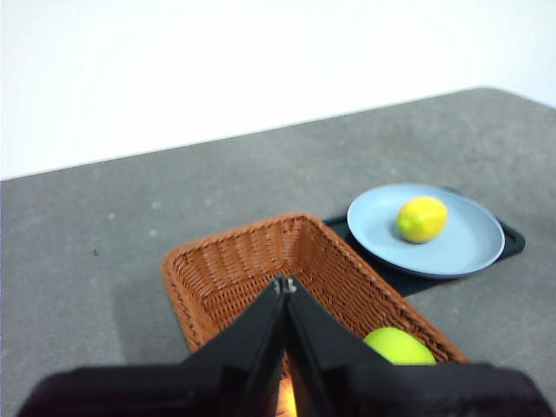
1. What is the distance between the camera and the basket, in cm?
47 cm
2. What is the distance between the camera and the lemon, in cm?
51 cm
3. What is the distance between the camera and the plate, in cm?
52 cm
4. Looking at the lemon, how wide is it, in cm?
6 cm
